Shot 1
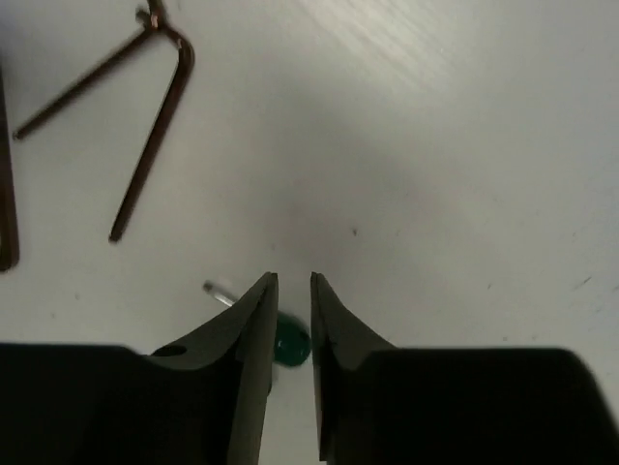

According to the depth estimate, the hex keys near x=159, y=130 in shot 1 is 25.2 centimeters from the camera.
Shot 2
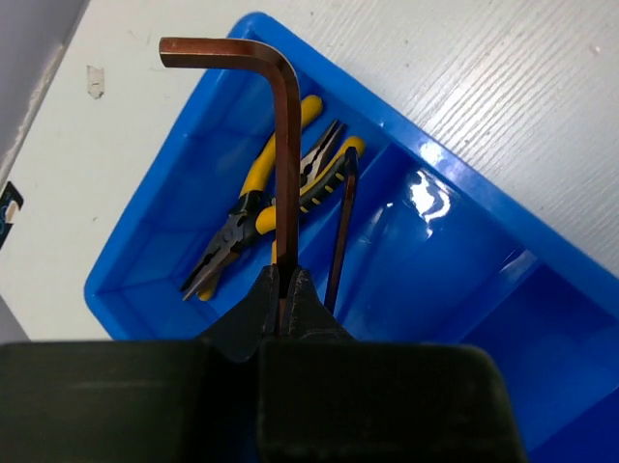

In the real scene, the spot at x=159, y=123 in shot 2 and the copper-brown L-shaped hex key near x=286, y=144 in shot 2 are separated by 23.4 centimeters, point to point.
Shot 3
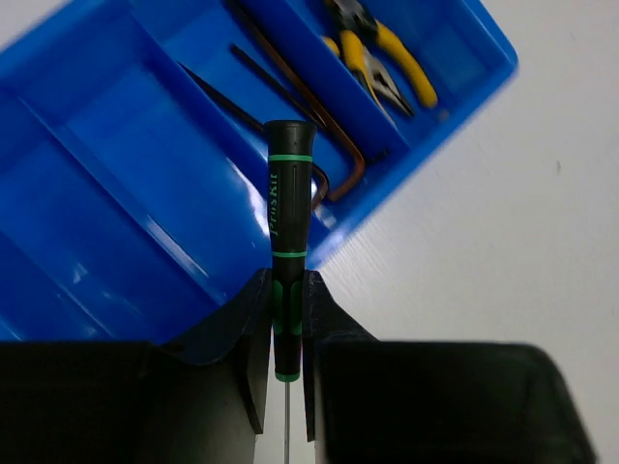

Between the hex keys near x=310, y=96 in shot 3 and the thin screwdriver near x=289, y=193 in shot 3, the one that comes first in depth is the thin screwdriver.
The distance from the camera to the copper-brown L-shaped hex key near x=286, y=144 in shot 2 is 11.6 centimeters.
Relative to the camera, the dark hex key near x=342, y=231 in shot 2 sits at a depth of 19.7 centimeters.
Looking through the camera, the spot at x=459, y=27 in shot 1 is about 21.4 centimeters away.
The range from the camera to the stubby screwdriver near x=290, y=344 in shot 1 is 28.5 centimeters.
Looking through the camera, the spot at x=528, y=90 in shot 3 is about 35.2 centimeters away.
